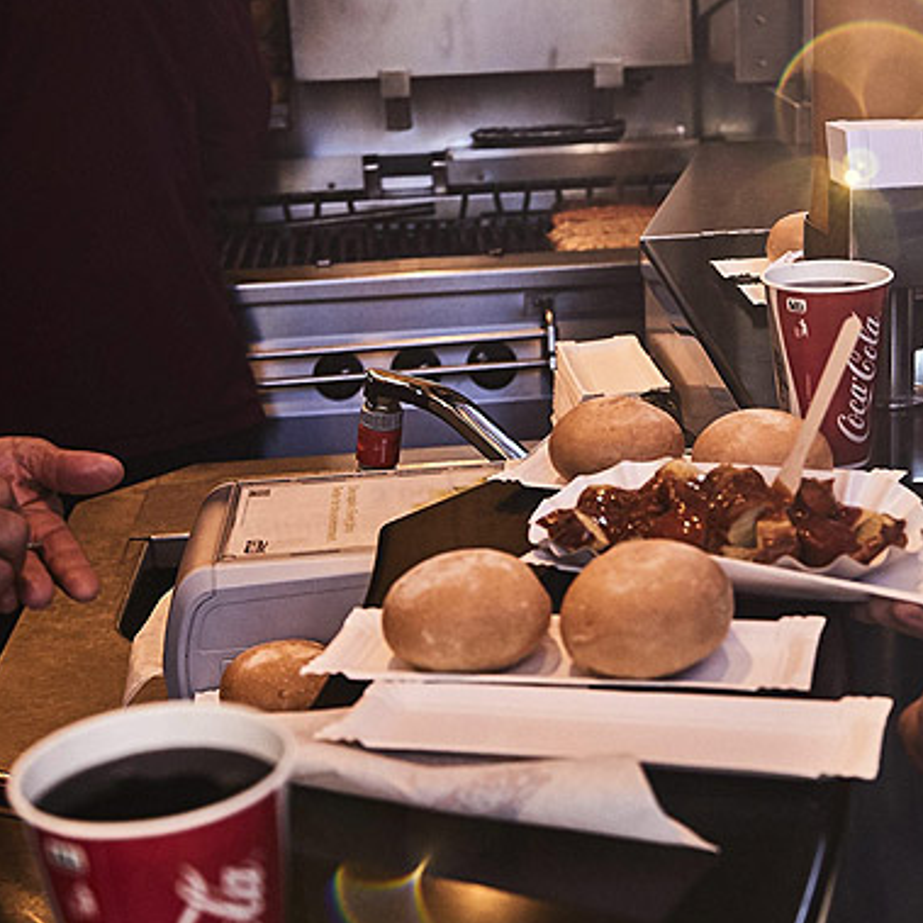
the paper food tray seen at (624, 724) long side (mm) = 194
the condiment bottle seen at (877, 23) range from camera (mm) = 1196
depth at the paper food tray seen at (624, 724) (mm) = 719
